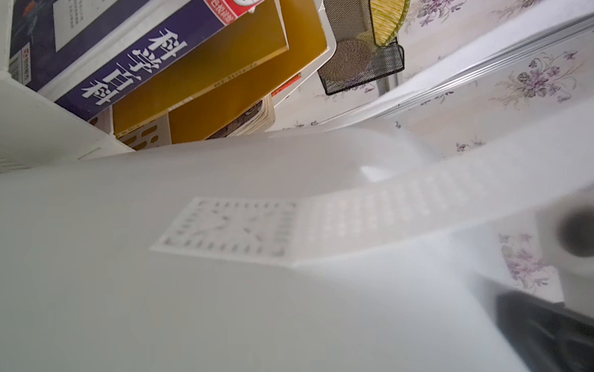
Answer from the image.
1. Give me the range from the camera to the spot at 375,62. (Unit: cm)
68.1 cm
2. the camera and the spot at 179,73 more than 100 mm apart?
yes
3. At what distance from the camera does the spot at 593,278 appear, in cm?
16.3 cm
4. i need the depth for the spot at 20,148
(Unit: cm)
22.3 cm
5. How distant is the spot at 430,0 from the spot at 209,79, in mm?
633 mm
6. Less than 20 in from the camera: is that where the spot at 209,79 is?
yes
